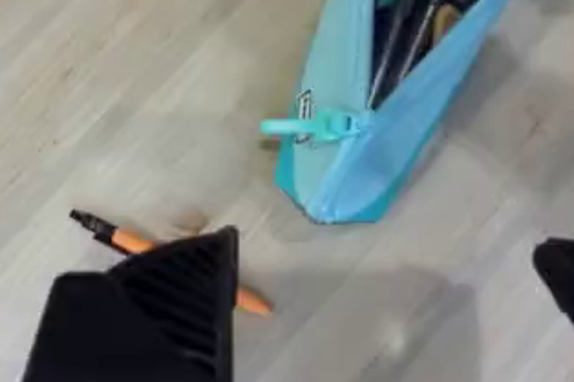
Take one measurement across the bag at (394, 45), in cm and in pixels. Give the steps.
Actual size ≈ 9.3 cm
Opposite edges: (321, 12), (463, 76)
Size in the image = √((463 − 321)² + (76 − 12)²) = 156 px
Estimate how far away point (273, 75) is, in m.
0.46
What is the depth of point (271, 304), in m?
0.43
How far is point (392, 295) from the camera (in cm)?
43.1
